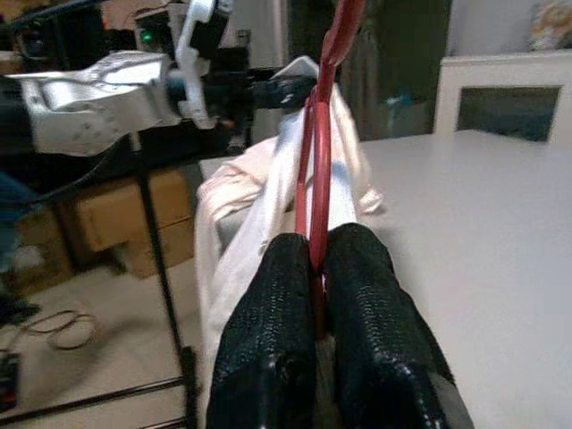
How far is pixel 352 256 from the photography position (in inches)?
3.01

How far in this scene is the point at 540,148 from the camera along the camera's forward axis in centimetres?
82.2

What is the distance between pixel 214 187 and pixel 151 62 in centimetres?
25.9

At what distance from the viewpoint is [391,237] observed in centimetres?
42.7

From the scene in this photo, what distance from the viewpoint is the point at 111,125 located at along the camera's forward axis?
0.318 metres

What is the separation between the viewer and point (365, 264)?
7.3 centimetres

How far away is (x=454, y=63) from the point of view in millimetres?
1026

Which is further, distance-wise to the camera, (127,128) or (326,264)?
(127,128)

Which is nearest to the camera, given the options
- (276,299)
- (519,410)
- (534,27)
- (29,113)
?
(276,299)

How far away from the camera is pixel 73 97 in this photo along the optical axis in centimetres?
29.3

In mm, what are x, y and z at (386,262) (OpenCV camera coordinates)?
(22, 11, 77)

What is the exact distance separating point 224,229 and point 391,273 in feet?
1.341

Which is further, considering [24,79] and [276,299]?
[24,79]

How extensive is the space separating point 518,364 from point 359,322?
0.244m

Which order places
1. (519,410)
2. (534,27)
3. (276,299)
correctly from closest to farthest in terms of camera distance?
(276,299) < (519,410) < (534,27)

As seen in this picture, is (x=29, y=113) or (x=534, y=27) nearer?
(x=29, y=113)

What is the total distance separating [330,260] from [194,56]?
0.892ft

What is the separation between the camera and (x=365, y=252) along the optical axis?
0.255 ft

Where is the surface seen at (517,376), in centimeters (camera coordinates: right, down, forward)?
(14.9, 10.7, 22.9)

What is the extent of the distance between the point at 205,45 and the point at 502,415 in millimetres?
329

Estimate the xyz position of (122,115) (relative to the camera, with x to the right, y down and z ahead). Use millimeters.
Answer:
(-145, -84, 319)

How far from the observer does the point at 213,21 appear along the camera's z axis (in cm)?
27.9
